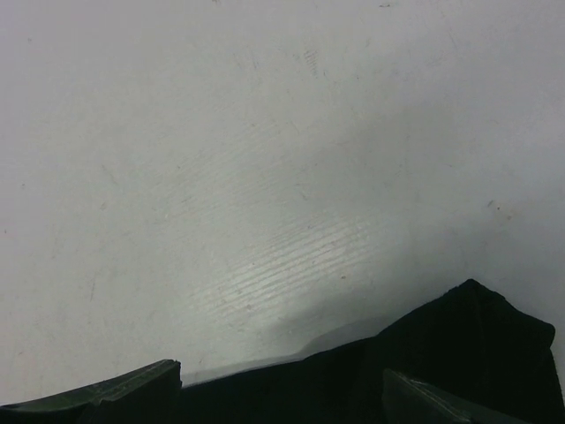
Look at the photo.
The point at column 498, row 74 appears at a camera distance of 17.4cm.
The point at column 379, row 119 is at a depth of 18.9cm.
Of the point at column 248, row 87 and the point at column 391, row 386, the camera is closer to the point at column 391, row 386.
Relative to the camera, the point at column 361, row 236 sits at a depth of 18.9cm.
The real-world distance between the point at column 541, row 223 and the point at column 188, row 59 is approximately 21.8cm.
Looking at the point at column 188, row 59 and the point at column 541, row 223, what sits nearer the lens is the point at column 541, row 223.
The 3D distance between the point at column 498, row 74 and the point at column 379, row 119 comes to 6.2cm.
